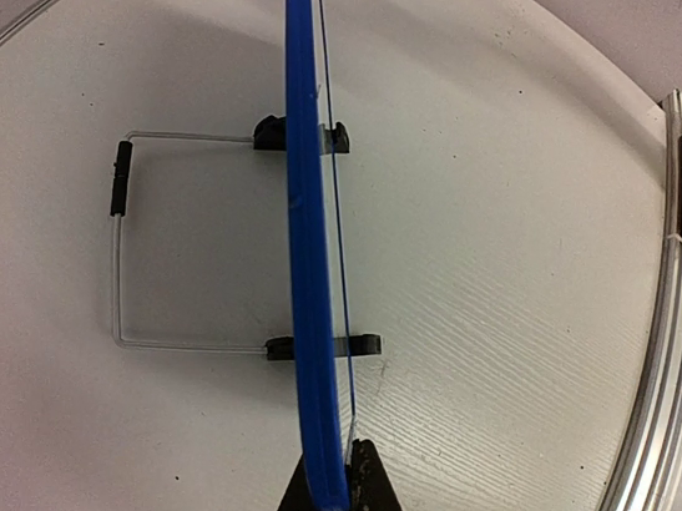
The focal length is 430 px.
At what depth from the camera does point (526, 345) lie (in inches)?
12.37

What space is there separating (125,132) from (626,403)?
1.627ft

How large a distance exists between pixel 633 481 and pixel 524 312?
20.4cm

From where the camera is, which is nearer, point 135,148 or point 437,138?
point 135,148

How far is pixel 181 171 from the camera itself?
0.964 feet

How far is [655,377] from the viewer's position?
0.330m

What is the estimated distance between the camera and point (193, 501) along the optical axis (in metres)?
0.225

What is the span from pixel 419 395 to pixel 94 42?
1.338 ft

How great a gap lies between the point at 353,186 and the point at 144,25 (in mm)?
255

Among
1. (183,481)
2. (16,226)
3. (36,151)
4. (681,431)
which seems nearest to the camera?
(183,481)

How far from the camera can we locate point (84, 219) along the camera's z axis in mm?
264

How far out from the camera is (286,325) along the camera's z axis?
27.6 cm

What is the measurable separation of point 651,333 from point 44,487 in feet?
1.770

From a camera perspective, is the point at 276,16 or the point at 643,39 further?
the point at 643,39

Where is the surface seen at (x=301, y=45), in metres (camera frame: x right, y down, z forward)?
(-0.008, -0.041, 0.075)

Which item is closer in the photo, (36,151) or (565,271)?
(36,151)

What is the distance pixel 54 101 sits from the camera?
0.285 m

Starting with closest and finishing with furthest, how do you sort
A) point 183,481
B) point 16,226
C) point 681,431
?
point 183,481
point 16,226
point 681,431

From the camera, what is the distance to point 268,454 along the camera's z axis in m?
0.247

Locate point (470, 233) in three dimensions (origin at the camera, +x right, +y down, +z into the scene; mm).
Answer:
(106, -17, 335)

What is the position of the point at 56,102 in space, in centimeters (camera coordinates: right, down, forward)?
(-23.9, -12.6, 28.6)

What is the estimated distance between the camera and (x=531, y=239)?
0.349 m

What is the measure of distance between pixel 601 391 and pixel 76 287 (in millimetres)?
428
